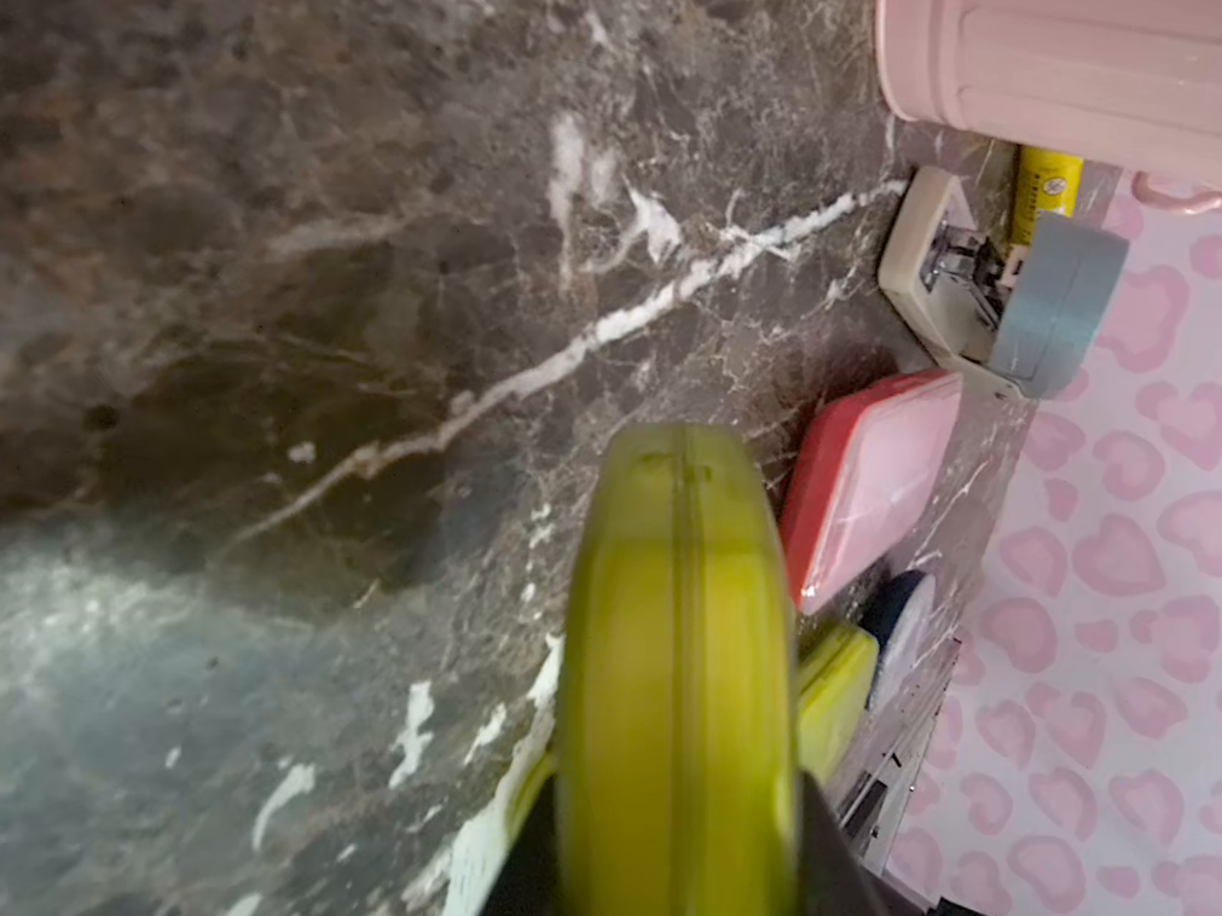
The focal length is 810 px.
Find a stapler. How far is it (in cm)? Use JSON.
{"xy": [1013, 336], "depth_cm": 25.8}
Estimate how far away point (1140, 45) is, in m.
0.169
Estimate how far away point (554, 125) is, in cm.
12.4
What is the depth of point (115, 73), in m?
0.077
